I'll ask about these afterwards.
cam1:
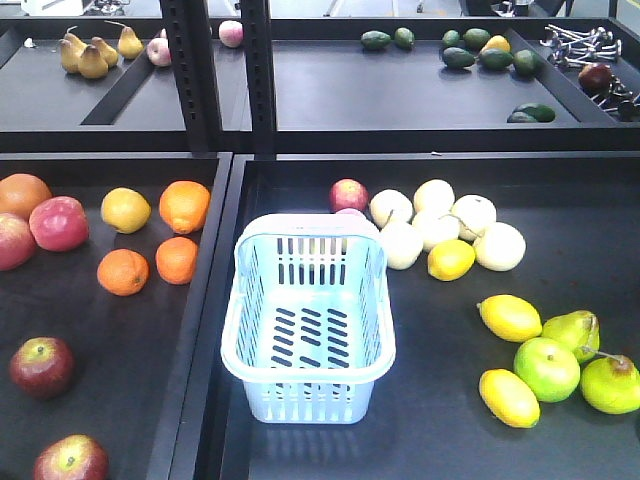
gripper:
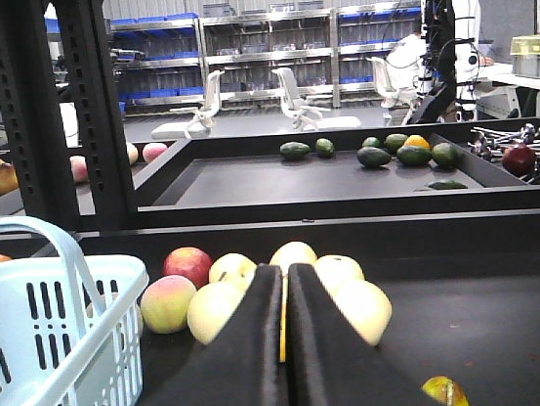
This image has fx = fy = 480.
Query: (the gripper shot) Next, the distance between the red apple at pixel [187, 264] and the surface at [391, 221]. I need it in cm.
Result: about 33.8 cm
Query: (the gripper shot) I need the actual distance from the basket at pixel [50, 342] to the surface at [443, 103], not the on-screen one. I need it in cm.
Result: about 221.0 cm
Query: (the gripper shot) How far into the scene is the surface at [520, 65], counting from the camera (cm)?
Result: about 269.9 cm
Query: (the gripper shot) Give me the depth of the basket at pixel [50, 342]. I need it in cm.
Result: about 58.2 cm
